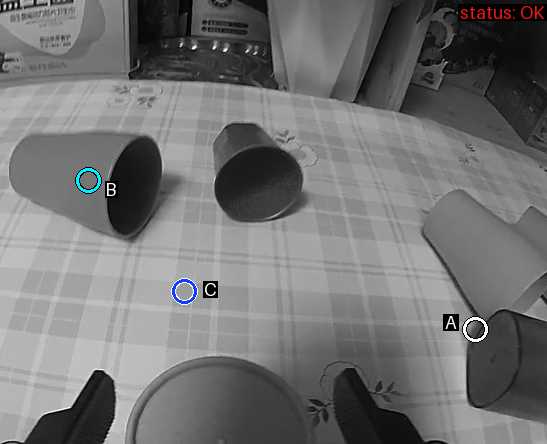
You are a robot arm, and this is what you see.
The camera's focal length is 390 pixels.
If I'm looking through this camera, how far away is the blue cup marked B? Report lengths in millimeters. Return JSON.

{"result_mm": 224}

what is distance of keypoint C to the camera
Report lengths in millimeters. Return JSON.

{"result_mm": 249}

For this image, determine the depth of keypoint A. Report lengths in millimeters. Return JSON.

{"result_mm": 273}

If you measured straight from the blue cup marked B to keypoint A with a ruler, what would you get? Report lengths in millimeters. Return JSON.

{"result_mm": 299}

